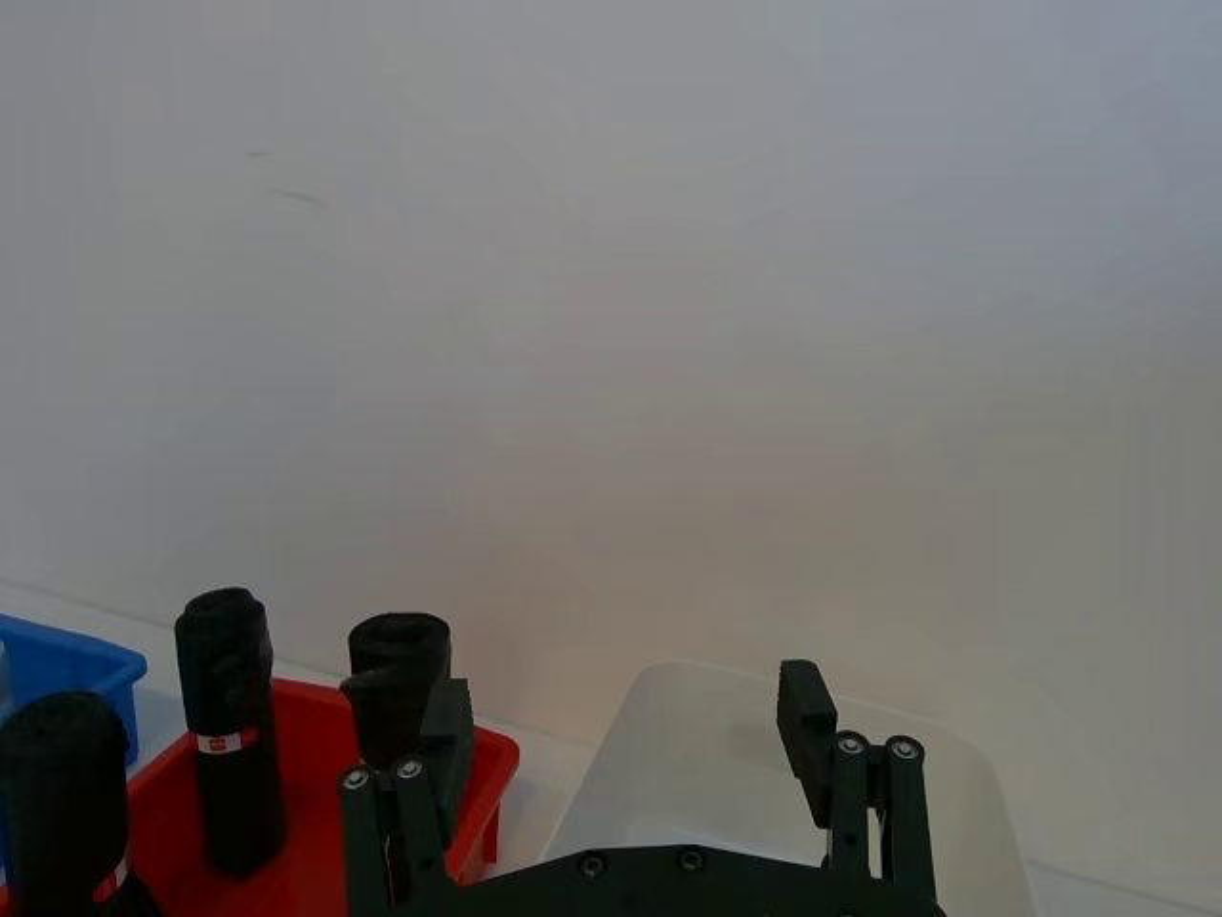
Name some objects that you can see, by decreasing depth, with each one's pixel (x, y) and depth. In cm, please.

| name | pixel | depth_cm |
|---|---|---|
| blue plastic bin | [42, 660] | 46.7 |
| red plastic bin | [316, 736] | 44.9 |
| white plastic bin | [692, 751] | 44.3 |
| black bottle | [224, 646] | 35.7 |
| black bottle | [63, 799] | 27.0 |

